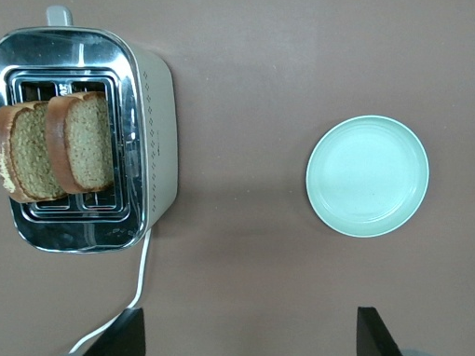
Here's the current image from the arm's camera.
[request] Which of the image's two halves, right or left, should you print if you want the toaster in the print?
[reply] Left
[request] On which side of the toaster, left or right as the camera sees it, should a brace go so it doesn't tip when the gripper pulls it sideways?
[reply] Right
